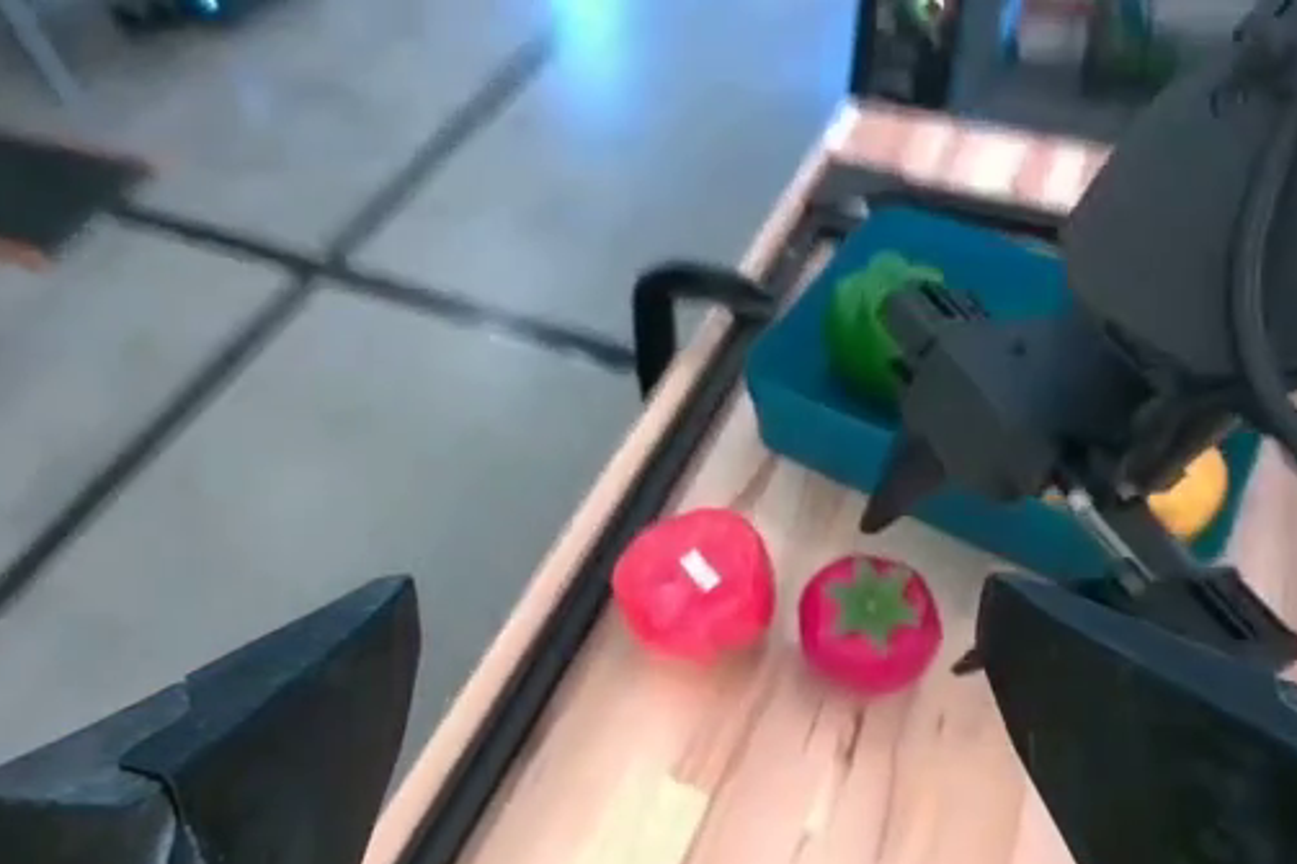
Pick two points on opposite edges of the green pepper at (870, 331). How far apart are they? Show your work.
Real size ≈ 8.2 cm
Endpoints: (850, 387), (899, 256)
Size in the image = sqrt((899 - 850)^2 + (387 - 256)^2) = 140 px
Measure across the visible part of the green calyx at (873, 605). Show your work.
Real size ≈ 4.0 cm
Endpoints: (865, 561), (882, 647)
Size in the image = sqrt((882 - 865)^2 + (647 - 561)^2) = 88 px
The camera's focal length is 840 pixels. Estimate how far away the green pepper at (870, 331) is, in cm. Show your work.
Distance = focal length * real size / size in the image = 840 * 8.2 / 140 = 49.2 cm
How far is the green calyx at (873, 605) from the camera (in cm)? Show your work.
Distance = focal length * real size / size in the image = 840 * 4.0 / 88 = 38.2 cm
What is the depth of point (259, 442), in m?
1.698
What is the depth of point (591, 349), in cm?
176.1
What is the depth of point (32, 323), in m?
2.006
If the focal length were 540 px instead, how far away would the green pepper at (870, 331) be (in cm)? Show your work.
Distance = focal length * real size / size in the image = 540 * 8.2 / 140 = 31.6 cm
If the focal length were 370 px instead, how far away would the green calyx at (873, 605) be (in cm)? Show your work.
Distance = focal length * real size / size in the image = 370 * 4.0 / 88 = 16.8 cm
